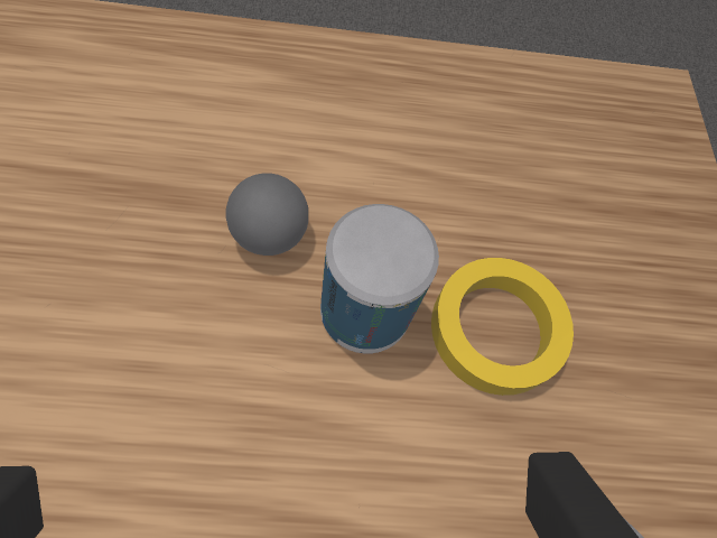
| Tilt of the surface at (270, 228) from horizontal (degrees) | 50 |
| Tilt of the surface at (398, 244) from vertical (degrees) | 90 |
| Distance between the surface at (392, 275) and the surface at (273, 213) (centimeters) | 11.8 |
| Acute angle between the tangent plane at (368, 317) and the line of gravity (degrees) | 0 |
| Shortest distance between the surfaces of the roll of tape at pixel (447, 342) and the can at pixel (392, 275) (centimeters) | 1.9 |
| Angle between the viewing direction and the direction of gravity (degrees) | 27 |
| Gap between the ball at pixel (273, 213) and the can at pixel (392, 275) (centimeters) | 3.7 |
